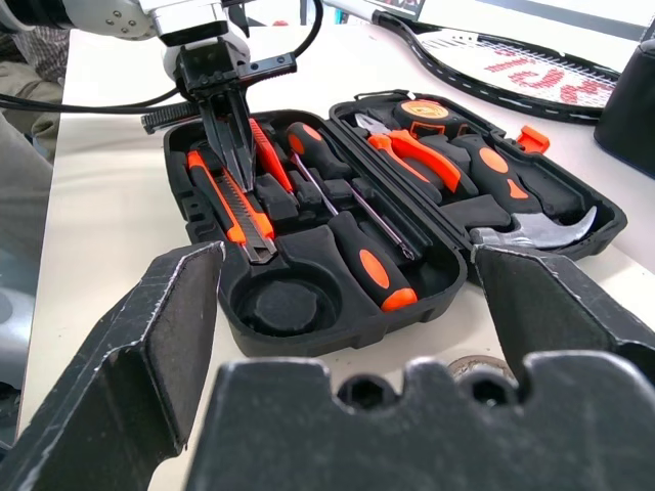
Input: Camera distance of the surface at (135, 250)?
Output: 10.4 inches
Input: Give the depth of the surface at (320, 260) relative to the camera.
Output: 9.1 inches
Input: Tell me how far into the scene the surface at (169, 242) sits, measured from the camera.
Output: 10.7 inches
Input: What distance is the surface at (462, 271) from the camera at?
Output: 8.9 inches
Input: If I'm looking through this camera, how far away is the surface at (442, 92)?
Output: 20.9 inches
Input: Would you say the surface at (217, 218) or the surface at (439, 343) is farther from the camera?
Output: the surface at (217, 218)
